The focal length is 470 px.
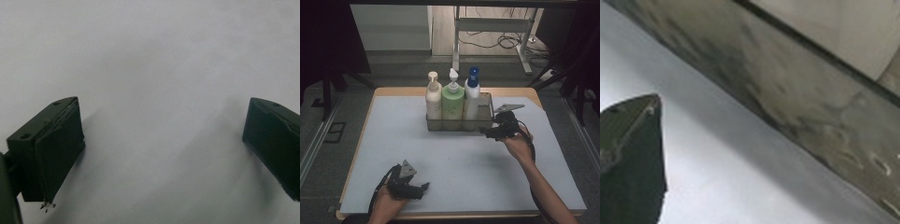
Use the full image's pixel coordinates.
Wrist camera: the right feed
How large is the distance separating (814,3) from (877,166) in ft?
0.20

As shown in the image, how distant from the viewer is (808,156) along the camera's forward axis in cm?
20.3

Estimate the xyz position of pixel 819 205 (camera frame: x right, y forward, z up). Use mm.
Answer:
(28, 192, -38)

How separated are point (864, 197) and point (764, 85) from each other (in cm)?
6.2

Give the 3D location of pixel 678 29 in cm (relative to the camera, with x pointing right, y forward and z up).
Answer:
(-3.1, 20.8, 3.7)

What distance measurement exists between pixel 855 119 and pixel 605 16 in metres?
0.16

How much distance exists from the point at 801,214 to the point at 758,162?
0.03 m

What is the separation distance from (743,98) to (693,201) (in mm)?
50

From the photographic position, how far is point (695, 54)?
0.21m

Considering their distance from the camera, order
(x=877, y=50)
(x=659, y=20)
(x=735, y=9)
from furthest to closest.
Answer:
(x=659, y=20) → (x=877, y=50) → (x=735, y=9)

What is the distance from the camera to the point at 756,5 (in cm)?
14.8

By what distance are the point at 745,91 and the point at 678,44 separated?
0.143 ft

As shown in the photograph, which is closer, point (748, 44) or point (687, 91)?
point (748, 44)

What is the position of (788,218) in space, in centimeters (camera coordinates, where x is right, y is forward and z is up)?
(1.6, 19.0, -4.3)

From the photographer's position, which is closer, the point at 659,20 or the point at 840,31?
the point at 840,31

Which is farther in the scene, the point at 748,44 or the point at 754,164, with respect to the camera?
the point at 754,164

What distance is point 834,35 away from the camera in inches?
6.28

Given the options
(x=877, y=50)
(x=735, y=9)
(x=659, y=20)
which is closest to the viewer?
(x=735, y=9)

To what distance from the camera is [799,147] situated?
0.672 feet

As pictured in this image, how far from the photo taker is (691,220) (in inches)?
7.63

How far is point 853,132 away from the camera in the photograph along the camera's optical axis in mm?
156

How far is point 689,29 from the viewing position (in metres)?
0.20

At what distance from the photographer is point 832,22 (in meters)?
0.15
